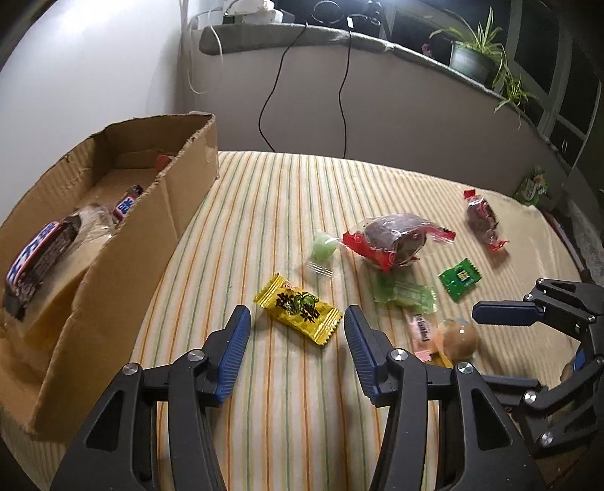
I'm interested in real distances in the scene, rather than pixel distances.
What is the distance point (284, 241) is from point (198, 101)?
0.489m

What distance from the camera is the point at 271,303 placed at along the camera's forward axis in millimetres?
125

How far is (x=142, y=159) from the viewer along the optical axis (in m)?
0.205

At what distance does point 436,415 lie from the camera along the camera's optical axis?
0.092 meters

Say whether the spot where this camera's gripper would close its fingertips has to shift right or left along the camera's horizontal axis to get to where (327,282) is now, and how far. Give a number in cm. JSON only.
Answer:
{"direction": "right", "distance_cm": 2.0}

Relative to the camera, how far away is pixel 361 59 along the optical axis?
1.207 feet

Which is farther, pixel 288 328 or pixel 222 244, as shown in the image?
pixel 222 244

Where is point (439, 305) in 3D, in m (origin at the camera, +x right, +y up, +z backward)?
(0.105, -0.040, -0.145)

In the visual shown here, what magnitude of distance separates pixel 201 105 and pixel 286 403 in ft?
1.928

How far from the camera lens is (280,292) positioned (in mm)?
130

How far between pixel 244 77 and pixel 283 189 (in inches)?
15.37

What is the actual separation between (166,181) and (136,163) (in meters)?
0.158

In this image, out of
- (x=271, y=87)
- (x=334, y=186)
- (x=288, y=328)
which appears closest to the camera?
(x=288, y=328)

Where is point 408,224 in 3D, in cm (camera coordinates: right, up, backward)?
(7.3, 1.8, -14.0)

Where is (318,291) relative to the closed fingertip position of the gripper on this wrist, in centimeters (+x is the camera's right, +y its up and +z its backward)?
(1.4, 1.0, -1.4)

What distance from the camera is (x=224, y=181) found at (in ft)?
0.682

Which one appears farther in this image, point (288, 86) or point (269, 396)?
point (288, 86)

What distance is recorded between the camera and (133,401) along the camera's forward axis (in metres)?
0.047

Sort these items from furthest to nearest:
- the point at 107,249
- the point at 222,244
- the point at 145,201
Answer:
1. the point at 222,244
2. the point at 145,201
3. the point at 107,249

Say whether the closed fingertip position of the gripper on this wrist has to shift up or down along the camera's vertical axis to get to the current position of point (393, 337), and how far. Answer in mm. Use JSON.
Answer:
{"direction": "down", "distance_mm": 18}

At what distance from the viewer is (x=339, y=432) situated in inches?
3.48

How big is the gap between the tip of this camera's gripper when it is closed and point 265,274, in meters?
0.033

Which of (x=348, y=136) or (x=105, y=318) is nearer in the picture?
(x=105, y=318)

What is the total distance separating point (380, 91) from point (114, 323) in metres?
0.604

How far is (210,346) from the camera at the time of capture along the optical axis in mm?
82

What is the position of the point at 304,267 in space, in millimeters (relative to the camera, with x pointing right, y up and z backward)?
(5, -11, -155)

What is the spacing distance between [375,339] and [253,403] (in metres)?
0.067
